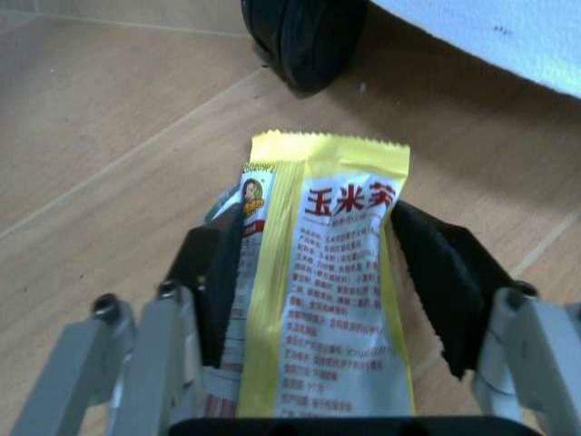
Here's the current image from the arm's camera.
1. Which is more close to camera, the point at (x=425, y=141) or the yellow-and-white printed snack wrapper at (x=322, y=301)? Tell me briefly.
Should be the yellow-and-white printed snack wrapper at (x=322, y=301).
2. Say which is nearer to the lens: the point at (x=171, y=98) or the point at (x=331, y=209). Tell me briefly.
It's the point at (x=331, y=209).
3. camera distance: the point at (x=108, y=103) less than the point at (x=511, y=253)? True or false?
false
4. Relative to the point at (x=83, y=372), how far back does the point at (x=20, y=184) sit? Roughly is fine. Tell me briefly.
Approximately 6 in.
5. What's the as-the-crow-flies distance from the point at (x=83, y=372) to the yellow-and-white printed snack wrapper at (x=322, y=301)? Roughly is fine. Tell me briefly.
It comes to 4 in.
